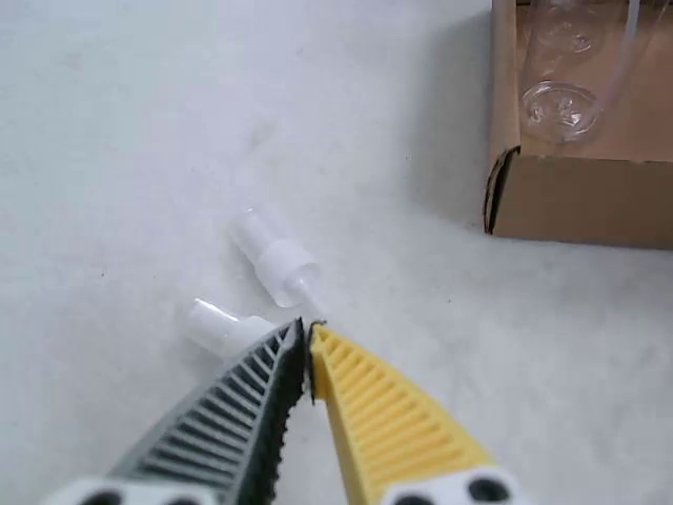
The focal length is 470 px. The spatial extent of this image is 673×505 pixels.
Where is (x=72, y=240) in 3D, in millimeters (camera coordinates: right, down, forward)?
(-129, -6, 230)

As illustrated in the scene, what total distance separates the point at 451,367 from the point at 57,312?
0.170m

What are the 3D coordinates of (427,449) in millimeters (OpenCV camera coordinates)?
(16, 36, 86)

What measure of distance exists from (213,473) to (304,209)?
0.492ft

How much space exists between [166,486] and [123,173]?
209 millimetres

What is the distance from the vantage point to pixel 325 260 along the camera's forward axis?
20.4 cm

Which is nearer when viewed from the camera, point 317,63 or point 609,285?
point 609,285

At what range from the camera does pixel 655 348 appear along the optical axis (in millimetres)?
166

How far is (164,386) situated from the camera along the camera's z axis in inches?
7.29

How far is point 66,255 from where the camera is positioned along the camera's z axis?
0.740ft

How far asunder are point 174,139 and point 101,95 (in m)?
0.069

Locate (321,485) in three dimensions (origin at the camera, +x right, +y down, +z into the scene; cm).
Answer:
(-0.6, 7.8, 15.9)

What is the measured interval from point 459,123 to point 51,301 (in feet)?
0.678

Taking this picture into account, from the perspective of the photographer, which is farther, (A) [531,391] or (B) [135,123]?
(B) [135,123]

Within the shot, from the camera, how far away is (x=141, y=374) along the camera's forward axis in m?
0.189

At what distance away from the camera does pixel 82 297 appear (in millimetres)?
212

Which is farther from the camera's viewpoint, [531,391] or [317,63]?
[317,63]

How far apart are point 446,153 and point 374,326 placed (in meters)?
0.093

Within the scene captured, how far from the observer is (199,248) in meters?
0.217

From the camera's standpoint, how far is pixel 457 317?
18.2 cm

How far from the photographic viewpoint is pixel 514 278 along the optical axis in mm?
187
